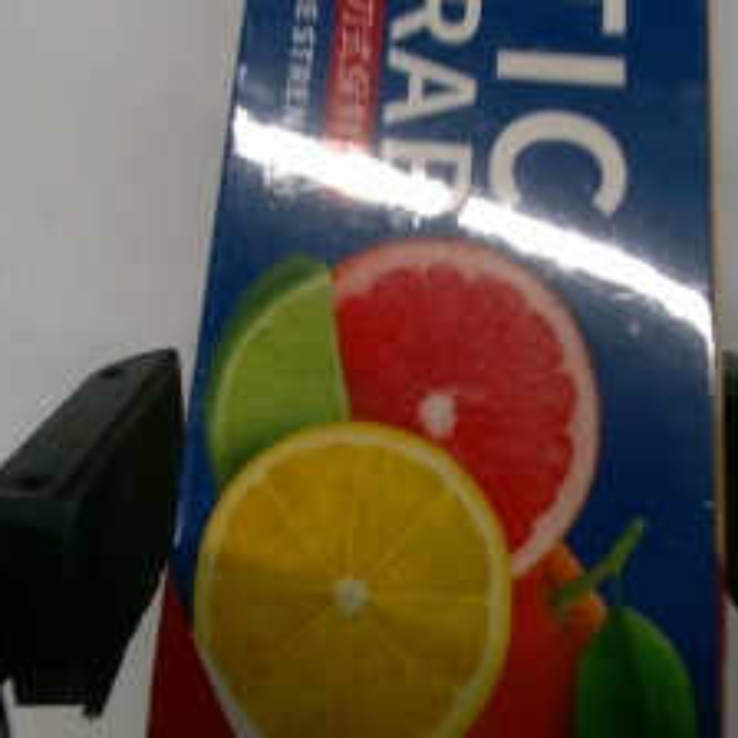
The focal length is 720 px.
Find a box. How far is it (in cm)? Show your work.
Location: (446, 568)
Edges: (202, 340), (713, 340)
Apparent size = 713 - 202 = 511 px
Physical size ≈ 4.9 cm
Depth = focal length * physical size / apparent size = 720 * 4.9 / 511 = 6.9 cm
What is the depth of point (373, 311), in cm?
7.2
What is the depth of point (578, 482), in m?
0.068
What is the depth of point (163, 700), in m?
0.066
